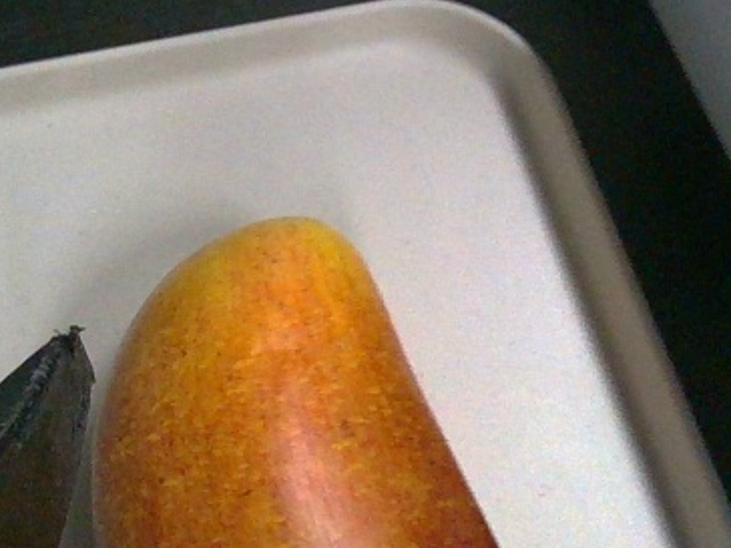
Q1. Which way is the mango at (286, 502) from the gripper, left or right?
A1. Relative to the gripper, the mango at (286, 502) is on the left.

